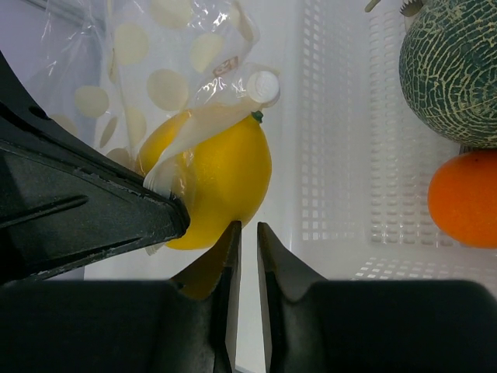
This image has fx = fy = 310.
Q1. If the robot picked up the grey-green melon and carried it over to the food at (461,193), would it move up or down in the image?
A1. down

Q2. Can you confirm whether the gripper is to the right of the grey-green melon?
A2. nope

Q3. right or left: gripper position relative to the food in the photo?
A3. left

